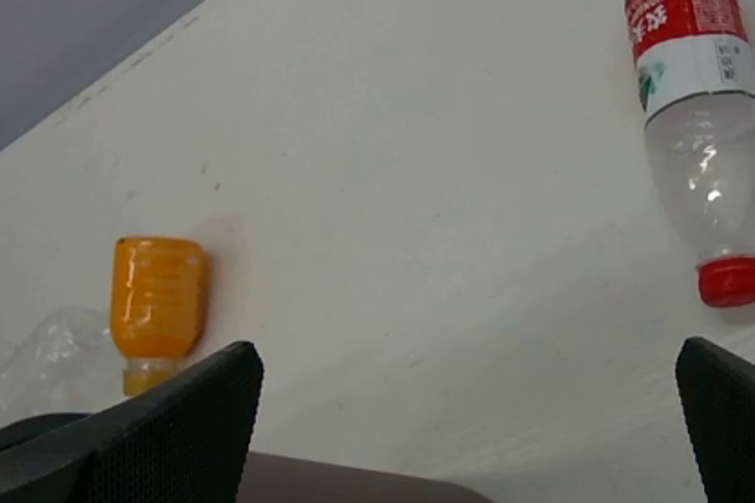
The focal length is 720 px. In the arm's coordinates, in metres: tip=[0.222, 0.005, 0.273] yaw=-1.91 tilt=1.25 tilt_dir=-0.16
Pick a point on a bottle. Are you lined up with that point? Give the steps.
Bottle: at (688, 37)
Where the gripper would land if lowered vertically: (705, 437)
Gap right in the image ≈ 0.023 m (measured in the arm's xy plane; from this camera angle, the point appears left of the landing spot)
Gap up in the image ≈ 0.197 m
Image right, in the arm's axes = (cos(yaw), sin(yaw)) = (cos(-1.91), sin(-1.91)) = (-0.333, -0.943)
Image up, in the arm's axes = (-sin(yaw), cos(yaw)) = (0.943, -0.333)
Move = gap right × image right + gap up × image up = 0.023 × (-0.333, -0.943) + 0.197 × (0.943, -0.333) = (0.178, -0.087) m
Goal = tip + move = (0.222, 0.005) + (0.178, -0.087) = (0.400, -0.082) m
Length of the move = √(0.178² + (-0.087)²) = 0.198 m
Lined up (within 0.02 m)? 0.198 ≥ 0.02, so no
